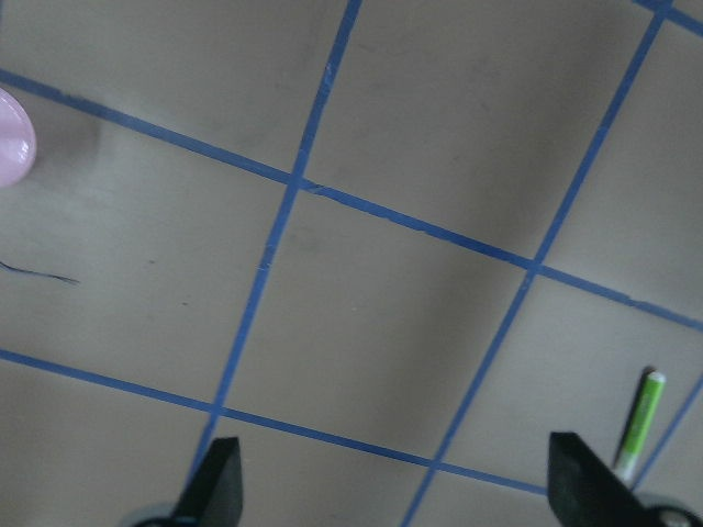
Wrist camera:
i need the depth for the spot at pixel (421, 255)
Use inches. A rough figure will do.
18
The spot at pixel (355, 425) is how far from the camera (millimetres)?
523
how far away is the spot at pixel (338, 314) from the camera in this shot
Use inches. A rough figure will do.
19
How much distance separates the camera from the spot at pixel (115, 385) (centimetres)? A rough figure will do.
49
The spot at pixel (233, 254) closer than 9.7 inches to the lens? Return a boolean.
False
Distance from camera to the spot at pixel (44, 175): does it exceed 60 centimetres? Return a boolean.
False
